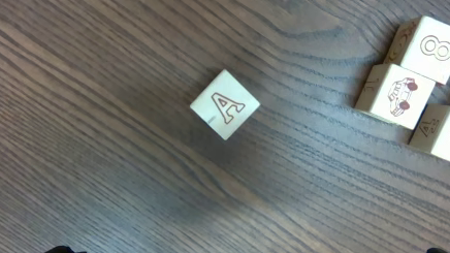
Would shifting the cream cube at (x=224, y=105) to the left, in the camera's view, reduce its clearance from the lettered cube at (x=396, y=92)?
no
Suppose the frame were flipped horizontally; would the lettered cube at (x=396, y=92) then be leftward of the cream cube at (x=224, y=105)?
yes
